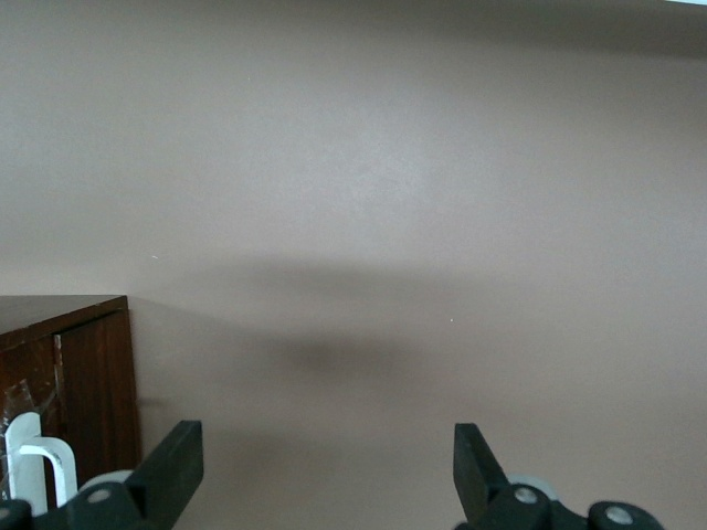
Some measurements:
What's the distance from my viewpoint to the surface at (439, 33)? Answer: 432 millimetres
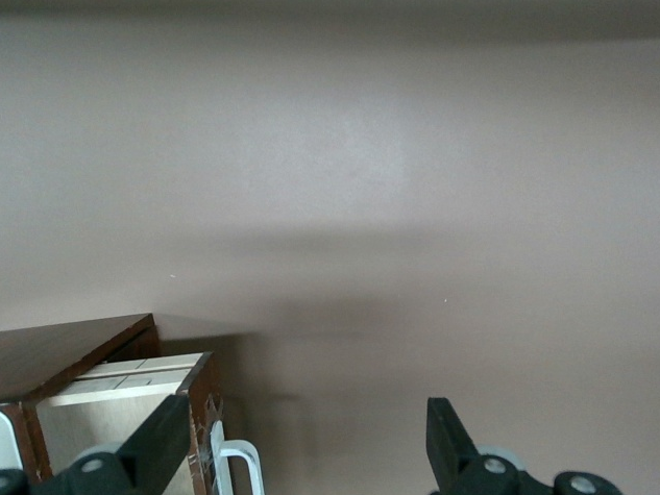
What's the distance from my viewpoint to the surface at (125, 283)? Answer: 497 millimetres
